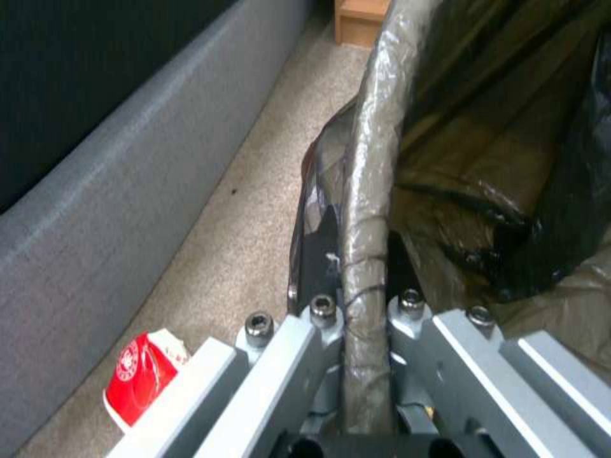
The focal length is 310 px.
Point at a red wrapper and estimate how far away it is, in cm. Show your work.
Position in the image: (137, 378)
Edge pixels: (107, 411), (174, 335)
Apparent size = √((174 − 107)² + (411 − 335)²) = 101 px
Actual size ≈ 12.2 cm
Distance from the camera = focal length × actual size / apparent size = 310 × 12.2 / 101 = 37.4 cm
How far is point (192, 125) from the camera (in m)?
0.464
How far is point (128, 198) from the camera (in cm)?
39.0
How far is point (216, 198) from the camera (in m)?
0.562
